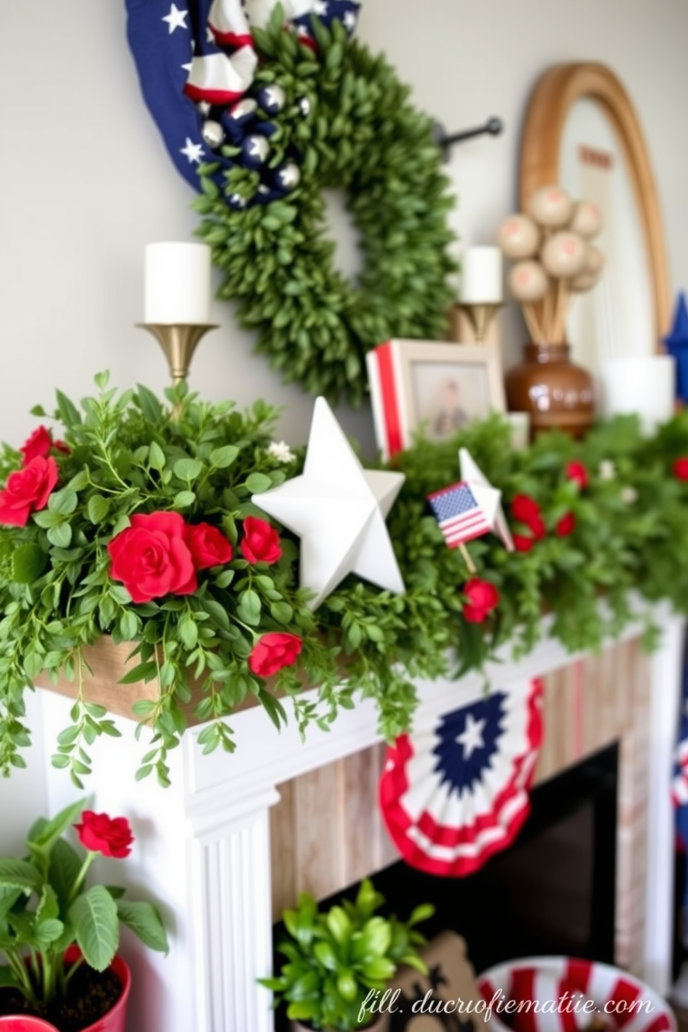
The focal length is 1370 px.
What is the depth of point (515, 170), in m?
2.017
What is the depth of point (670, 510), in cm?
185.8
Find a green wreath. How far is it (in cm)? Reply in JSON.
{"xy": [293, 237], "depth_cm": 157.0}
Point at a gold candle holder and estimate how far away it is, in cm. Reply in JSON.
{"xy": [179, 344], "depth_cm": 148.4}
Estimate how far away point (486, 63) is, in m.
1.949
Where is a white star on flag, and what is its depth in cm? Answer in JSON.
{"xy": [338, 511], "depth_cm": 137.9}
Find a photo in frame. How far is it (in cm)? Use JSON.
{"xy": [431, 389], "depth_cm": 171.1}
